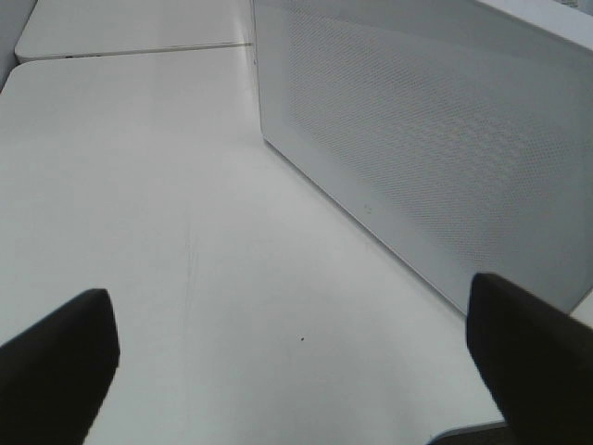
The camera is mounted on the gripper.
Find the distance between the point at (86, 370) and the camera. 10.5 centimetres
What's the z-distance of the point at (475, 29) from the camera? 25.7 centimetres
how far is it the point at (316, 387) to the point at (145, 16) 66.6 centimetres
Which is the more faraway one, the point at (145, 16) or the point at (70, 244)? the point at (145, 16)
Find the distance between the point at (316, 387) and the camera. 35.3 centimetres
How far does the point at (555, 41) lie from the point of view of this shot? 22.5 centimetres
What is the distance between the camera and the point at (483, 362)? 11.5 centimetres
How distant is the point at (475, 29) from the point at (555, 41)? 4.5 centimetres
